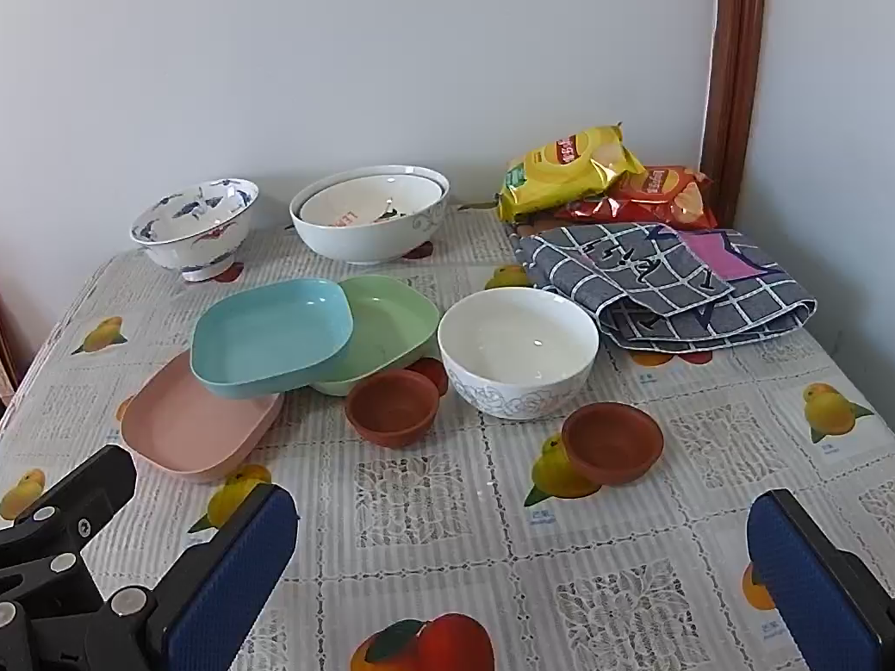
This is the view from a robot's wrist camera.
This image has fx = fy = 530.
the brown dish at (610, 442) broader than 10 centimetres
Reply YES or NO. NO
Any idea how wide the white bowl at (519, 352) is? A rough figure will do. Don't use digits. Twelve centimetres
Please give distance of the brown dish at (610, 442) from the white bowl at (519, 352). A rough figure will do. Don't use digits. Twelve centimetres
